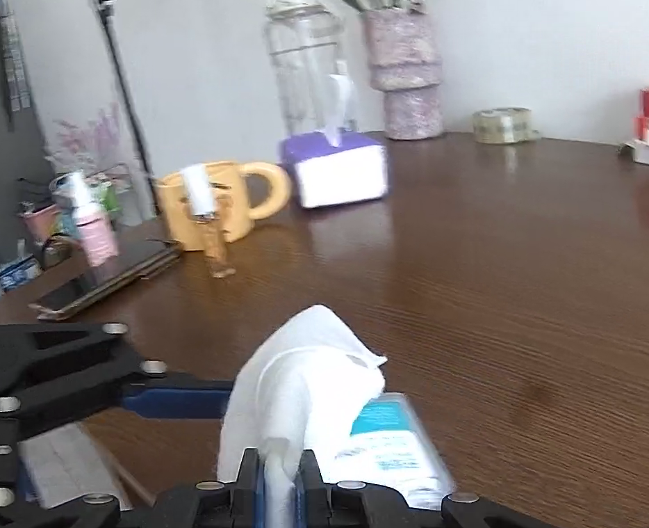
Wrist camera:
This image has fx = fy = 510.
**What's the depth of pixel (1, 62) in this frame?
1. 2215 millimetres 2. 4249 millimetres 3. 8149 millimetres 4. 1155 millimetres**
1.

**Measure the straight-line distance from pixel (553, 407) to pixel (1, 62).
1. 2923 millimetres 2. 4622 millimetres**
1.

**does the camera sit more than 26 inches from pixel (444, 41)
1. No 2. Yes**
2.

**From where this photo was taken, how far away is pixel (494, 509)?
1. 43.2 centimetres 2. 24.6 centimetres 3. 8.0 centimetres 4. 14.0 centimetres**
3.

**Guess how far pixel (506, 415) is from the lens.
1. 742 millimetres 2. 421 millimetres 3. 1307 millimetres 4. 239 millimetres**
4.

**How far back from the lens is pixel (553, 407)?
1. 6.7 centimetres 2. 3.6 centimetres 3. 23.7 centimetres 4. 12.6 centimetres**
3.

